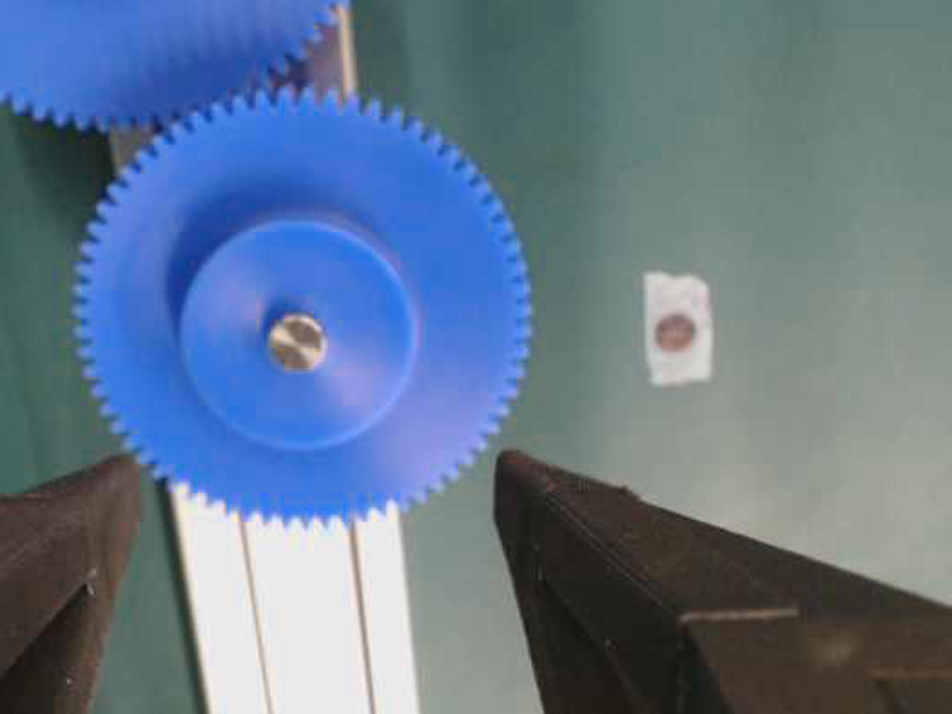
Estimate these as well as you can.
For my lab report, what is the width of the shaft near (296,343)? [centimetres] 1.0 centimetres
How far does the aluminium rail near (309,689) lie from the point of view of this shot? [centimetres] 36.6 centimetres
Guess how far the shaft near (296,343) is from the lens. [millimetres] 211 millimetres
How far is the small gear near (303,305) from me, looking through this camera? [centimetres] 21.2 centimetres
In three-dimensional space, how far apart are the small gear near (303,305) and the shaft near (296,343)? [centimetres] 0.7 centimetres
